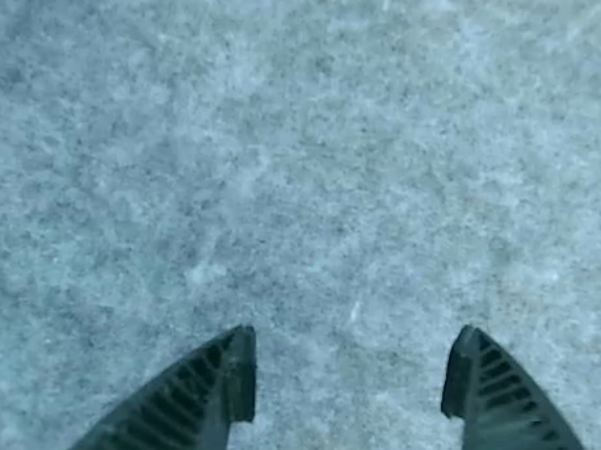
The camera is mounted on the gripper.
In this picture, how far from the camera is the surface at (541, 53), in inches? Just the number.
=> 5.7
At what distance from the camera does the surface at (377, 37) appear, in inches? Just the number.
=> 5.7
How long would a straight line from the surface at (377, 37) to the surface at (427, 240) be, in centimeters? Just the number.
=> 5.1
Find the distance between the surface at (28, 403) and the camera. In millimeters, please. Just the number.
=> 136
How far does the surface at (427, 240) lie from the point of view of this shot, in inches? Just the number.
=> 5.4
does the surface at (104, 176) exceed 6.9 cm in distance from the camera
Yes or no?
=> yes
